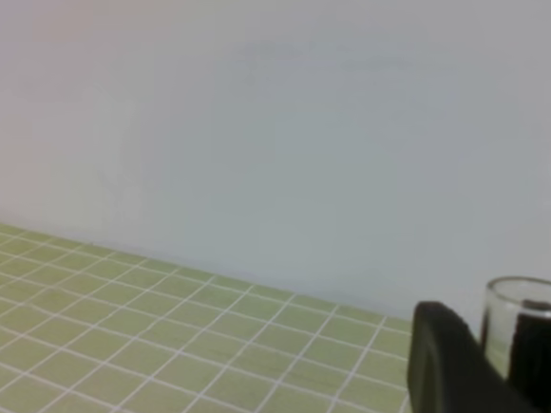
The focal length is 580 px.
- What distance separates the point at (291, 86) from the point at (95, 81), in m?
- Around 0.228m.
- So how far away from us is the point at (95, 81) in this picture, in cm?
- Estimated at 62.5cm.
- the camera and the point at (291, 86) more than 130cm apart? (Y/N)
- N.
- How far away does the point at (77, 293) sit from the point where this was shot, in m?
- Its depth is about 0.588m.
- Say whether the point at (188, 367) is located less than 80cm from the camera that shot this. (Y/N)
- Y.
